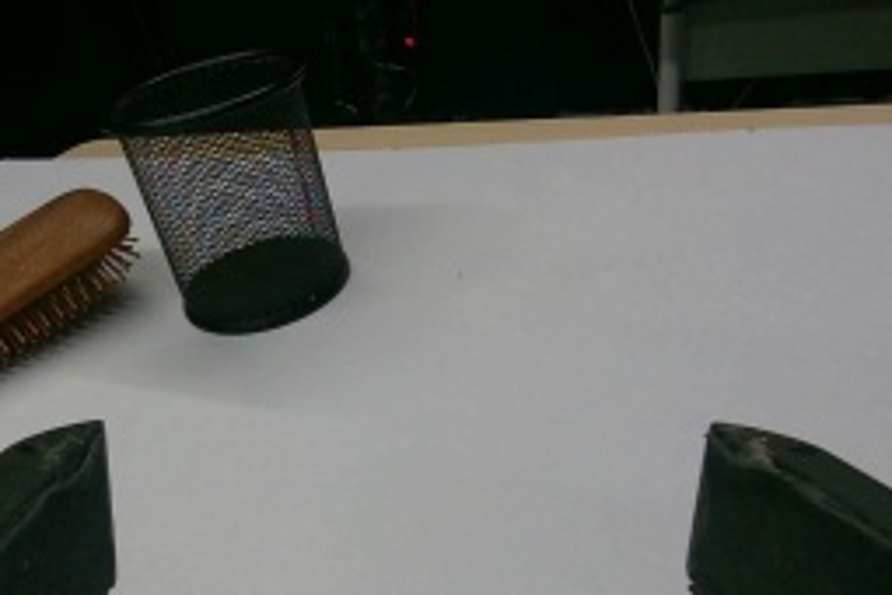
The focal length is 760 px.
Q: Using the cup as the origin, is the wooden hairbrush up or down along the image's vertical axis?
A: down
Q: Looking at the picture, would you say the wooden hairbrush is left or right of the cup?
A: left
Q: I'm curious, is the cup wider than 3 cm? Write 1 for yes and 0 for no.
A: 1
